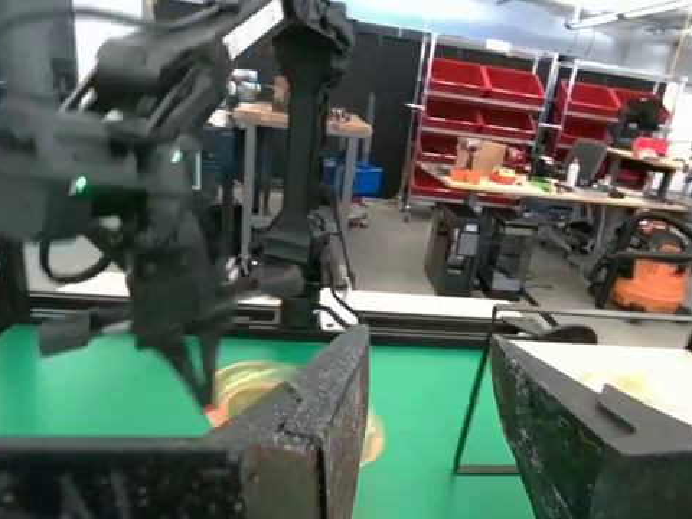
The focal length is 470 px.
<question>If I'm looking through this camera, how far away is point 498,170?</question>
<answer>~2899 millimetres</answer>
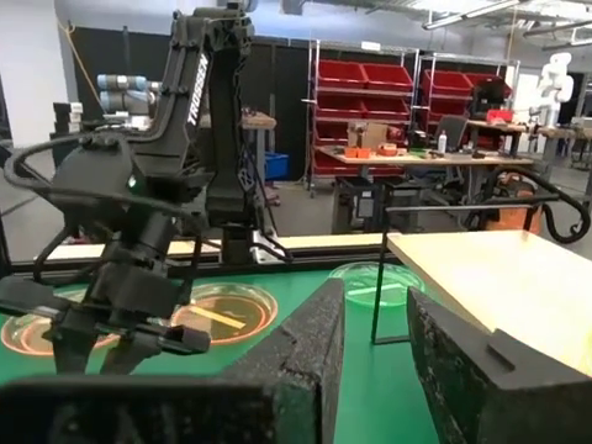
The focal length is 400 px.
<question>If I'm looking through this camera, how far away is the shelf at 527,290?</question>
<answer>~309 millimetres</answer>
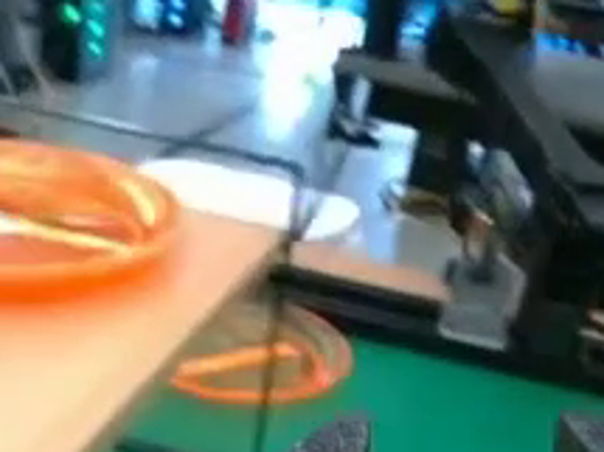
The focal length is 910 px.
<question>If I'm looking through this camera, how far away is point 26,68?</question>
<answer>~3951 millimetres</answer>
